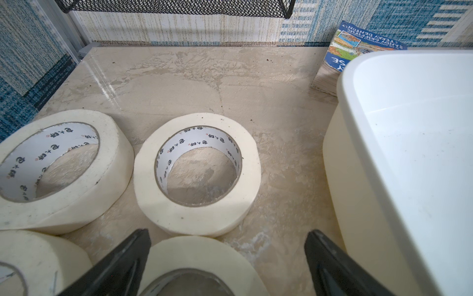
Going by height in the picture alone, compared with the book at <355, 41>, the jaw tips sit lower.
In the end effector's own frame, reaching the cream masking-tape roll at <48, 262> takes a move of 0.120 metres to the left, 0.025 metres down and 0.001 metres forward.
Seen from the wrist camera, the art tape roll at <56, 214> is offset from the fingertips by 0.131 metres to the left.
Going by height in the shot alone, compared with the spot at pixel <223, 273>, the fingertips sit higher.
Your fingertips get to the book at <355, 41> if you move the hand 0.228 metres to the right, 0.109 metres up and 0.287 metres forward.
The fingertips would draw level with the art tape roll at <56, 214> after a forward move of 0.026 metres.
